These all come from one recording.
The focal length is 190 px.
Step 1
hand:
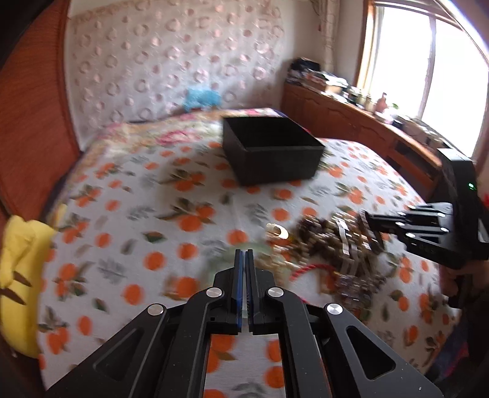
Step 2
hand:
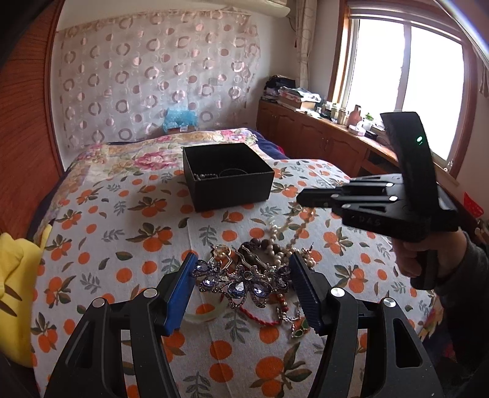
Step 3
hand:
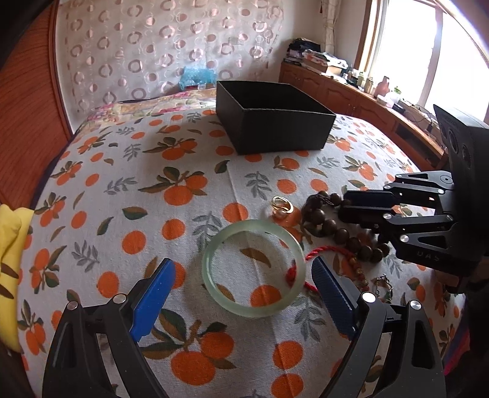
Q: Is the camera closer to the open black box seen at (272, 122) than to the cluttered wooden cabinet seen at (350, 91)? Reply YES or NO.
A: YES.
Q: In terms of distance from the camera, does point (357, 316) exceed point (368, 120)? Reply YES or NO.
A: NO.
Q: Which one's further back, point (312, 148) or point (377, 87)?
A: Point (377, 87).
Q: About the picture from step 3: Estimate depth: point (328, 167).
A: Approx. 21.5 centimeters.
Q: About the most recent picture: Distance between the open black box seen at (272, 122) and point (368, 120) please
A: Approx. 138.4 centimeters.
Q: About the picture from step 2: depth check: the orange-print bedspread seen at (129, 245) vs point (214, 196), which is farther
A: Point (214, 196).
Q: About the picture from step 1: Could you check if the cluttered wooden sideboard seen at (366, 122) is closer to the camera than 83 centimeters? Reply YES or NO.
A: NO.
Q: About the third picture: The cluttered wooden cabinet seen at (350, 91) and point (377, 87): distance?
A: Approx. 28.4 centimeters.
